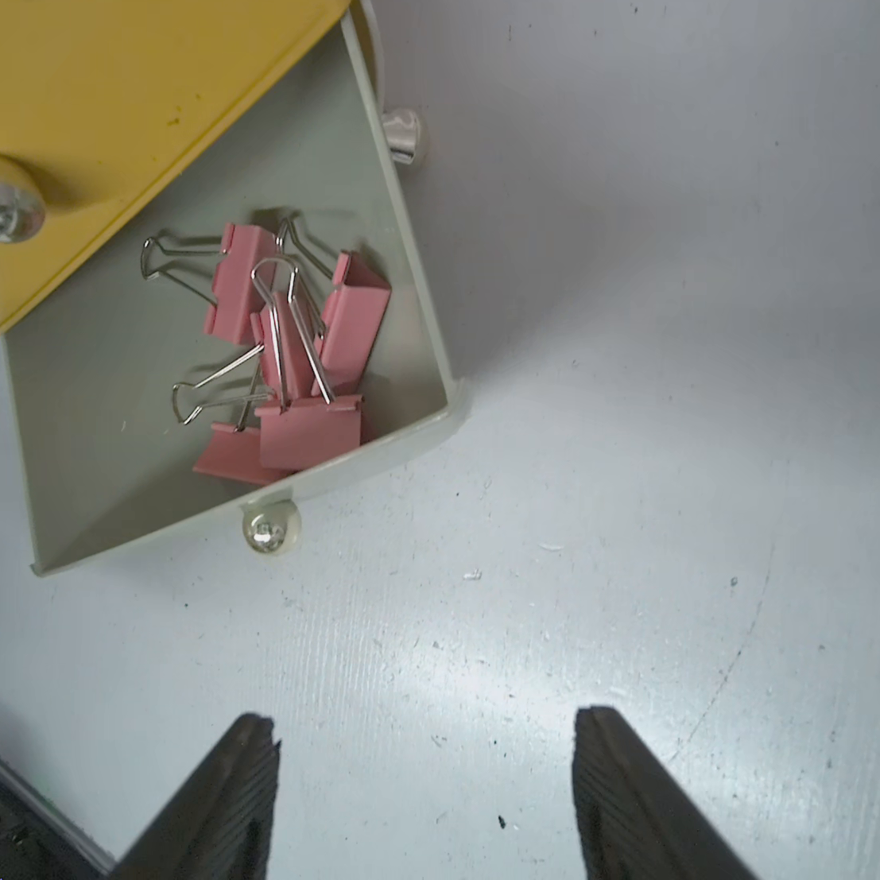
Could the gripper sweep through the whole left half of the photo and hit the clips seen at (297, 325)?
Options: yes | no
yes
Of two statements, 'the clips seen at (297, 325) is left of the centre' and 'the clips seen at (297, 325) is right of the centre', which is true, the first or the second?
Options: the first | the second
the first
